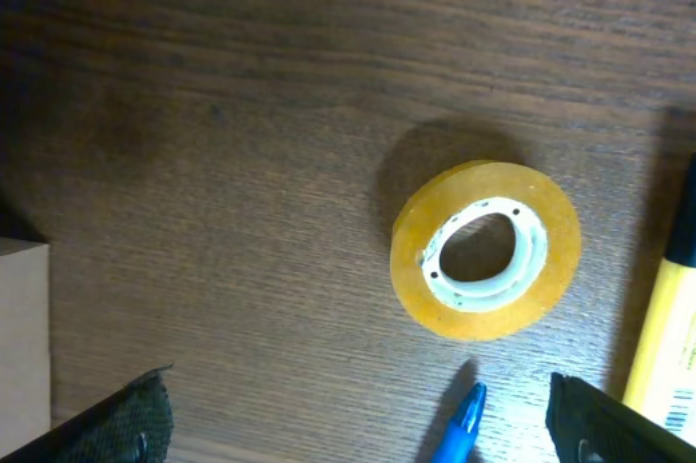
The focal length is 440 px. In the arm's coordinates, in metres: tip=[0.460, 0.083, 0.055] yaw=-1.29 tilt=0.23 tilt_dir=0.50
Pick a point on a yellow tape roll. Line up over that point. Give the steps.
Yellow tape roll: at (469, 311)
Where the gripper would land: (373, 301)
Offset right in the image ~ 0.031 m
Offset up in the image ~ 0.003 m
Image right, in the arm's axes = (cos(yaw), sin(yaw)) = (cos(-1.29), sin(-1.29)) = (0.277, -0.961)
Image up, in the arm's axes = (-sin(yaw), cos(yaw)) = (0.961, 0.277)
Move = offset right * image right + offset up * image up = 0.031 * (0.277, -0.961) + 0.003 * (0.961, 0.277) = (0.011, -0.029) m
Goal = tip + move = (0.460, 0.083) + (0.011, -0.029) = (0.471, 0.054) m
Distance to move = sqrt(0.011**2 + (-0.029)**2) = 0.031 m
Lined up already (within 0.02 m)? 0.031 >= 0.02, so no
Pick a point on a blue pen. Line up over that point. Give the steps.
Blue pen: at (449, 448)
Where the gripper would land: (373, 301)
Offset right in the image ~ 0.029 m
Offset up in the image ~ -0.054 m
Image right, in the arm's axes = (cos(yaw), sin(yaw)) = (cos(-1.29), sin(-1.29)) = (0.277, -0.961)
Image up, in the arm's axes = (-sin(yaw), cos(yaw)) = (0.961, 0.277)
Move = offset right * image right + offset up * image up = 0.029 * (0.277, -0.961) + (-0.054) * (0.961, 0.277) = (-0.044, -0.043) m
Goal = tip + move = (0.460, 0.083) + (-0.044, -0.043) = (0.416, 0.040) m
Distance to move = sqrt((-0.044)**2 + (-0.043)**2) = 0.062 m
Lined up already (within 0.02 m)? 0.062 >= 0.02, so no
